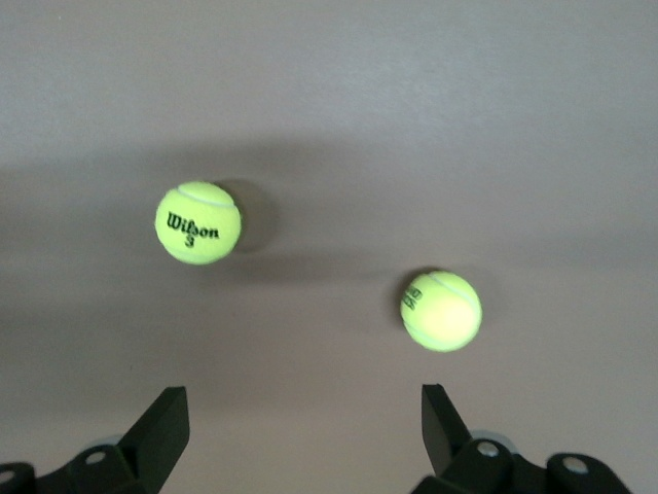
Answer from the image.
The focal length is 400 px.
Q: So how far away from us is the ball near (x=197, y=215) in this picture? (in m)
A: 0.307 m
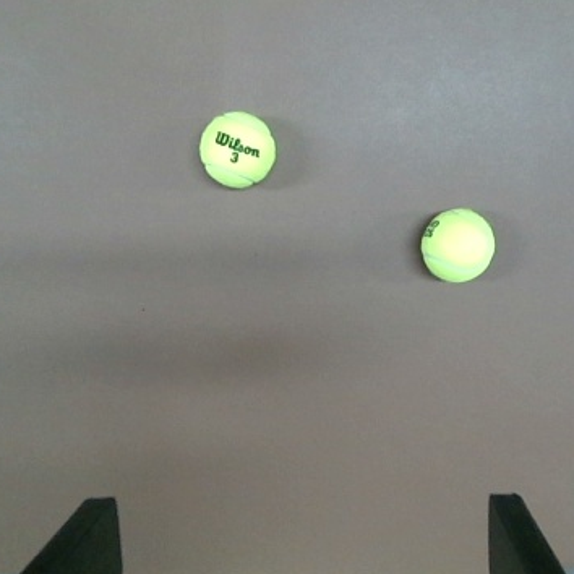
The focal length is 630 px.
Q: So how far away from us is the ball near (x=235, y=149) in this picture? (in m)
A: 0.551 m
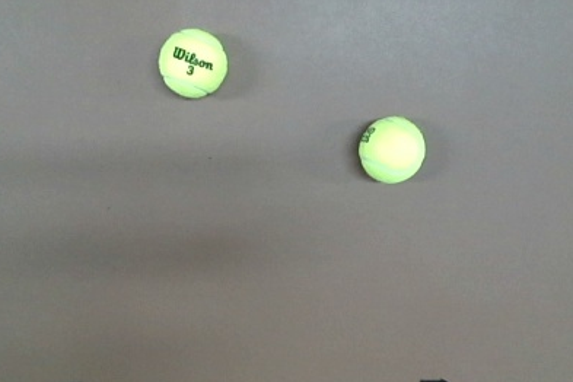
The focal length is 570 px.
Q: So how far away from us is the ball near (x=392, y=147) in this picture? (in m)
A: 0.565 m
